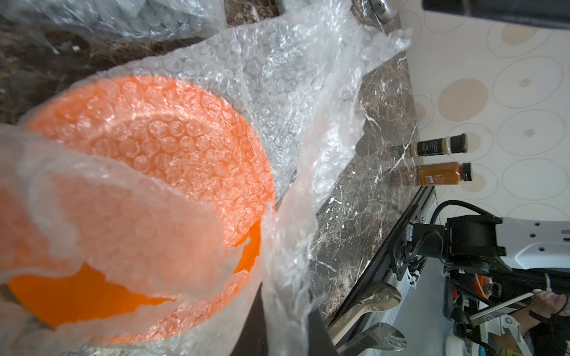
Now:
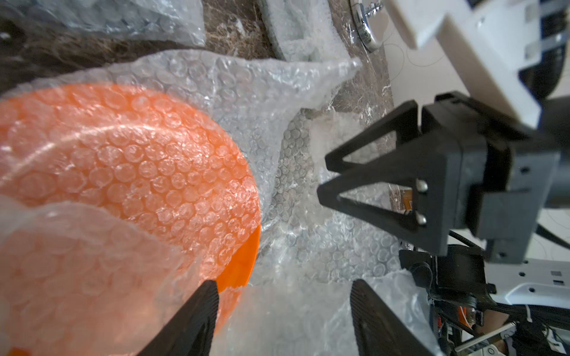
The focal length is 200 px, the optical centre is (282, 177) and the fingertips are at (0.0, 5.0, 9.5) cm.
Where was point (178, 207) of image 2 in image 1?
[208, 180]
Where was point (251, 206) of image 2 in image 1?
[269, 186]
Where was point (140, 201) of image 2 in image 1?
[180, 170]
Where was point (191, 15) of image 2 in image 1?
[215, 11]
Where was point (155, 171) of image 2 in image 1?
[192, 146]
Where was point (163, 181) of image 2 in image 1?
[199, 155]
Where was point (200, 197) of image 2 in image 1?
[228, 173]
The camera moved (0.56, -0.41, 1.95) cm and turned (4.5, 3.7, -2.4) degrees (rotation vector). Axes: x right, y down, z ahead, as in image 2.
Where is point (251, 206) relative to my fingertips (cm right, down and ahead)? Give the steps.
Same point in image 1: (269, 186)
Lens distortion: small, but non-square pixels can throw off triangulation
Depth by eye ≈ 16.1 cm
Right of the camera ≈ -2.5 cm
Down from the camera ≈ 2.1 cm
Offset = (right, down, depth) - fingertips = (-2.5, 2.1, 16.1) - (0.0, 5.0, 9.5) = (-2.5, -2.9, 6.6) cm
Between the fingers? no
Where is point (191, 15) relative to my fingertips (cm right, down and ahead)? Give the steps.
Same point in image 1: (215, 11)
Lens distortion: small
With the camera's turn undone = (215, 11) rotated by (-4.5, -3.7, 2.4) degrees = (211, 30)
Shift in x = 211 - 191 = 20 px
Pixels from centre = 211 - 282 = -71 px
Depth = (focal length · move right - pixels from centre · move ahead) / shift = (200 · 0.56 - (-71) · 1.95) / 20 = (112 - (-138.45)) / 20 = 250.45 / 20 = 12.5 cm
Right of the camera ≈ -5.7 cm
Down from the camera ≈ -9.5 cm
Offset = (right, down, depth) - fingertips = (-5.7, -9.5, 12.5) - (0.0, 5.0, 9.5) = (-5.7, -14.5, 3.0) cm
Between the fingers? no
